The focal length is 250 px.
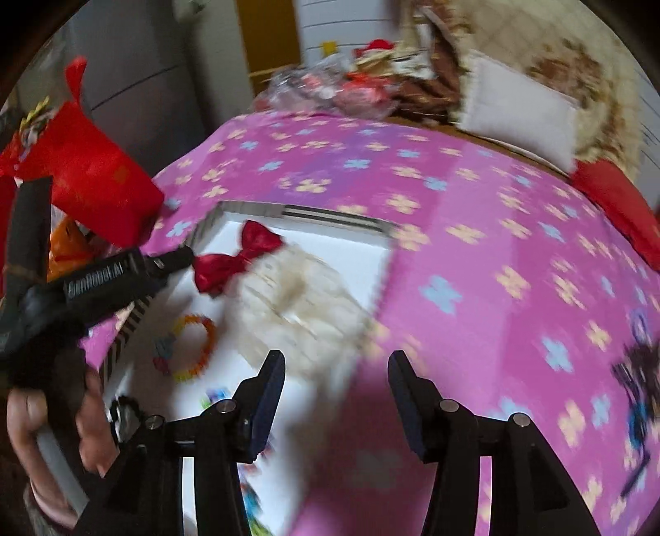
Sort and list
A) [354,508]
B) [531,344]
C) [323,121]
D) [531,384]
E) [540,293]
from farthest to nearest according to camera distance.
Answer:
[323,121]
[540,293]
[531,344]
[531,384]
[354,508]

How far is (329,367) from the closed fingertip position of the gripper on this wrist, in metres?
0.073

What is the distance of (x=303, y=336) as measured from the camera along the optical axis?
0.608ft

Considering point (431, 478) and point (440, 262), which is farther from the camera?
point (440, 262)

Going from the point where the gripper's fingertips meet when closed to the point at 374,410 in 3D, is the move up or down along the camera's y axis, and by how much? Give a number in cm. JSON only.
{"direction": "down", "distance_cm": 5.3}

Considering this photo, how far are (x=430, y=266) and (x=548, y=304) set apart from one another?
15.1 cm

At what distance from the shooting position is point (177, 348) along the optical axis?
0.213 meters

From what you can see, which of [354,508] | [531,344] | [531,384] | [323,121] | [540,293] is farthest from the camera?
[323,121]

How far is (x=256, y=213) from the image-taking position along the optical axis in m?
0.290

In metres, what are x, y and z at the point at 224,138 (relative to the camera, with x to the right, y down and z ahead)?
(-0.260, -0.372, 0.490)

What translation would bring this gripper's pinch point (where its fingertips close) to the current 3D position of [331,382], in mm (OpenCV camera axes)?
(-2, 34, 62)

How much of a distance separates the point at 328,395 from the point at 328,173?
0.326 metres

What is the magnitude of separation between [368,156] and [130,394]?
492 mm

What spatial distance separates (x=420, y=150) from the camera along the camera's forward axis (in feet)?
1.362

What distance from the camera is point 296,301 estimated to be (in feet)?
0.672

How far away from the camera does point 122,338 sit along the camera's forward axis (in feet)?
0.636

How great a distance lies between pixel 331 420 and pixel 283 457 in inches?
1.88

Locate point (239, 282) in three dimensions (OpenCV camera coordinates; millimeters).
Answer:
(-83, -9, 216)

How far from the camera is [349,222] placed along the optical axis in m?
0.256

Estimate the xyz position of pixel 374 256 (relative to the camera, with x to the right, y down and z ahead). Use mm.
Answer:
(43, -37, 257)

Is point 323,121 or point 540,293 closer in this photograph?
point 540,293

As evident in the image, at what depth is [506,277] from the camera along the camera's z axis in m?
0.234

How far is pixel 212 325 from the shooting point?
225 mm

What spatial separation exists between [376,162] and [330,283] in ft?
0.941

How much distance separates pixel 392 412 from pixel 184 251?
199 millimetres

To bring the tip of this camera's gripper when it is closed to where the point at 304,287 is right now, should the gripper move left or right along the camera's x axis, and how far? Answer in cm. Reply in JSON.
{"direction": "left", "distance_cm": 2.5}
